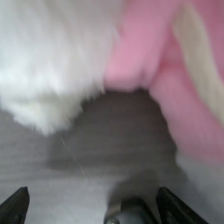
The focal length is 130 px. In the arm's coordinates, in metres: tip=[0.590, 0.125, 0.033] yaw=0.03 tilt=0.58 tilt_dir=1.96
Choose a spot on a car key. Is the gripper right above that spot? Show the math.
Car key: pixel (130, 214)
Where the gripper would land: (102, 184)
Gap right in the picture ≈ 0.023 m
Gap up in the picture ≈ -0.011 m
Picture right, in the arm's axes = (cos(yaw), sin(yaw)) = (cos(0.03), sin(0.03)) = (1.000, 0.030)
Picture up, in the arm's axes = (-sin(yaw), cos(yaw)) = (-0.030, 1.000)
Move = gap right × picture right + gap up × picture up = 0.023 × (1.000, 0.030) + (-0.011) × (-0.030, 1.000) = (0.023, -0.010) m
New position = tip + move = (0.590, 0.125) + (0.023, -0.010) = (0.613, 0.115) m
Distance to move = √(0.023² + (-0.010)²) = 0.025 m
Lined up (within 0.02 m)? 0.025 ≥ 0.02, so no
